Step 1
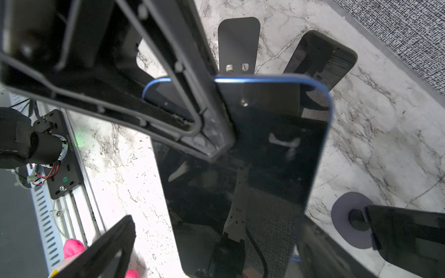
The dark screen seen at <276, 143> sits 6.2 centimeters from the camera.
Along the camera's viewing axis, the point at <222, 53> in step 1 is 28.5 centimeters out.
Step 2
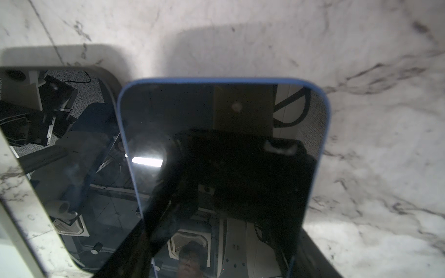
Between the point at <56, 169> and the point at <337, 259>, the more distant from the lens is the point at <337, 259>.
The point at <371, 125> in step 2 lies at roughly 7.5 centimeters from the camera.
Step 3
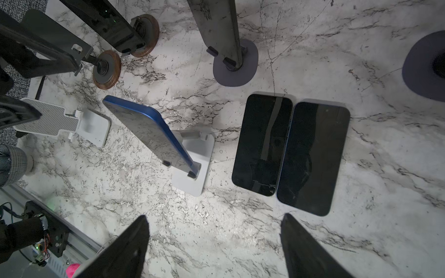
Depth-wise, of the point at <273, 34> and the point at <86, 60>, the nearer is the point at <273, 34>.
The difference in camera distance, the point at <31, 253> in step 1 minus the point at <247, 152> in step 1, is 25.3 centimeters.
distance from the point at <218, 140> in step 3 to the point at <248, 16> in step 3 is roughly 21.6 centimeters
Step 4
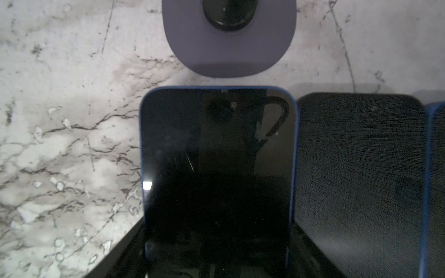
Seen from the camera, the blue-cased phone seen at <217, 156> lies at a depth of 7.4 centimeters.
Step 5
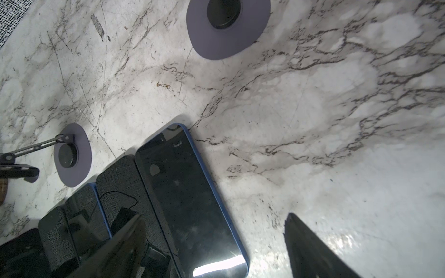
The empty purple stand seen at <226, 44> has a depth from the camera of 15.6 centimeters.
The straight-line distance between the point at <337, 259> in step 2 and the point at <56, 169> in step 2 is 17.4 centimeters.
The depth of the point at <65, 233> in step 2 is 10.8 centimeters.
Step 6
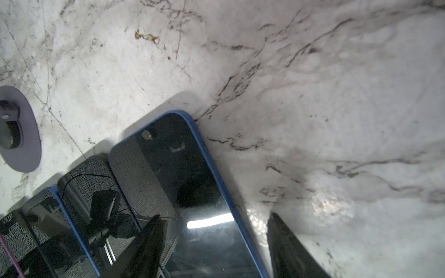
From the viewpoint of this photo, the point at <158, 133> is 9.6 centimeters away.
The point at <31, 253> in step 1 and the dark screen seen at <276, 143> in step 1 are 53.4 centimeters apart.
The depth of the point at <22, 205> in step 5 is 26.6 centimeters.
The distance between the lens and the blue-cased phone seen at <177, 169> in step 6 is 9.8 centimeters.
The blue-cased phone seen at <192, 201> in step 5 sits 15.8 centimeters from the camera.
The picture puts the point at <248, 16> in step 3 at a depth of 28.9 centimeters.
